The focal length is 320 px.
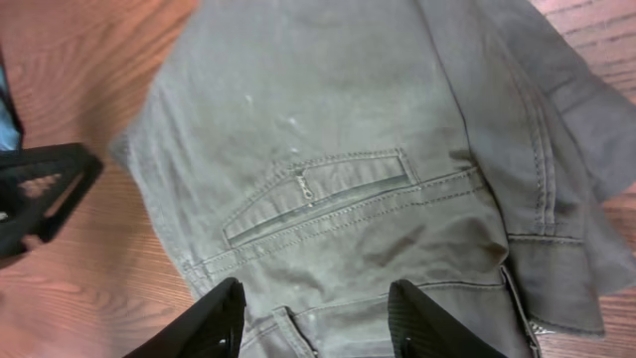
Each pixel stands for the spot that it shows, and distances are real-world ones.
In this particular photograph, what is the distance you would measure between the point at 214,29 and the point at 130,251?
10.21 inches

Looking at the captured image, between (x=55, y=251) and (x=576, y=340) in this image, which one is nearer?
(x=576, y=340)

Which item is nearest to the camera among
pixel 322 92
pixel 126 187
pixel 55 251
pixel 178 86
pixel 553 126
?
pixel 553 126

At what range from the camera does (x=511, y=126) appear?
0.515 feet

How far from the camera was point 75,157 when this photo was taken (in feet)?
0.751

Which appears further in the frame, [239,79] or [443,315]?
[239,79]

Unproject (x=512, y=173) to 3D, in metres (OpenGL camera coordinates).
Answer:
(0.098, 0.002, -0.160)

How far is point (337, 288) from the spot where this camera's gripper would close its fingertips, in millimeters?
138

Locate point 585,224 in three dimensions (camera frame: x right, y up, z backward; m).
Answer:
(0.129, -0.022, -0.152)

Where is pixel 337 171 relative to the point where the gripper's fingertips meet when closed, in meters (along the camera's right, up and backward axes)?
(0.014, 0.039, -0.113)

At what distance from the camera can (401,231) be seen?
19.6 cm

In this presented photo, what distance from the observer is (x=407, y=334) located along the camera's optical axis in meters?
0.078

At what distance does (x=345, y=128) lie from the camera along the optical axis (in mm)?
200

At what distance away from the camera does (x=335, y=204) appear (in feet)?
0.697

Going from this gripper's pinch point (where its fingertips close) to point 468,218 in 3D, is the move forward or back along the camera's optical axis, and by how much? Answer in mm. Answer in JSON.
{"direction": "forward", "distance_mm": 81}

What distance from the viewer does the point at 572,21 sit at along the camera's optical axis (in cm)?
14.5

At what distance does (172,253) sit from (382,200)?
0.216 meters

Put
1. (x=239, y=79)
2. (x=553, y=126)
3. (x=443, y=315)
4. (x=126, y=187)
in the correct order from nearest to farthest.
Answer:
(x=443, y=315) < (x=553, y=126) < (x=239, y=79) < (x=126, y=187)

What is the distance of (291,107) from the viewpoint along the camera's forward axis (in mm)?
214

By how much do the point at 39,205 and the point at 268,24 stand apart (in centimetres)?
19.3

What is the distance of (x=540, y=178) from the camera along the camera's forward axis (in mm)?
154

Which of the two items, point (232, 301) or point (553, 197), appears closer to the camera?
point (232, 301)

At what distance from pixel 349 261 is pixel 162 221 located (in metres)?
0.186

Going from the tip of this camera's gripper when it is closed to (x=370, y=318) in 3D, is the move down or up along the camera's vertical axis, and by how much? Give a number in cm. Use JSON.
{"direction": "down", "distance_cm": 6.2}

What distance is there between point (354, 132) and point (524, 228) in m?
0.105

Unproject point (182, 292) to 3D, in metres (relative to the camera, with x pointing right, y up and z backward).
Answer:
(-0.135, -0.117, -0.326)

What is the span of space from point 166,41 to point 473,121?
0.784 feet
